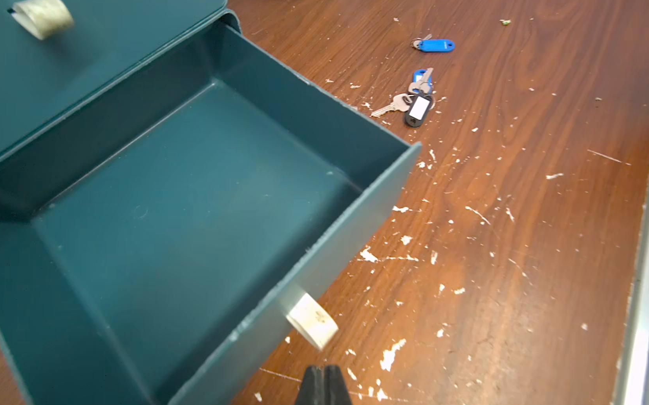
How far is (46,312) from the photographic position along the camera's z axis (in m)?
0.133

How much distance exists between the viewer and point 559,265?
0.230m

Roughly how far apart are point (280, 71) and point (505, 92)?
0.306 m

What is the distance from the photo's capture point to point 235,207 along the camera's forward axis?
185 millimetres

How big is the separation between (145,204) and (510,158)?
13.55 inches

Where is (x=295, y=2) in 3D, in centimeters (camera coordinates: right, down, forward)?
(-5.1, -32.5, 48.4)

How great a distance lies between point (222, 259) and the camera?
0.559 ft

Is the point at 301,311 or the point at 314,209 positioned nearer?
the point at 301,311

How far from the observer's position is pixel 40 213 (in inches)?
7.03

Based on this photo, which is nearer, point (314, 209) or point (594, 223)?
point (314, 209)

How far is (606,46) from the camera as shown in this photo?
37.1 cm

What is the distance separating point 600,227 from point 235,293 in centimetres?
32.1

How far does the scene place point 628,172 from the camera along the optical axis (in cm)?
27.3

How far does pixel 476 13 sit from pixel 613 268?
1.259 feet

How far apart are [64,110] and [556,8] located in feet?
1.981

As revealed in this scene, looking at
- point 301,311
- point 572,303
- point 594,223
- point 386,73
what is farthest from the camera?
point 386,73

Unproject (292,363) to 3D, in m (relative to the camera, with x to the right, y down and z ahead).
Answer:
(-0.026, 0.120, 0.202)

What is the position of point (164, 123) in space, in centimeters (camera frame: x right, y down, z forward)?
(-12.7, -5.7, 20.9)

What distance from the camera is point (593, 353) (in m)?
0.195

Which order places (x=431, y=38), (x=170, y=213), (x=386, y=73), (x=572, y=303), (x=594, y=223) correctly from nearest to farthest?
1. (x=170, y=213)
2. (x=572, y=303)
3. (x=594, y=223)
4. (x=386, y=73)
5. (x=431, y=38)

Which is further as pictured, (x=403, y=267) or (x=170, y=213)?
(x=403, y=267)

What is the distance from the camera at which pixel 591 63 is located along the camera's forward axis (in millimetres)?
356

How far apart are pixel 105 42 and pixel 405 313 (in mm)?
251
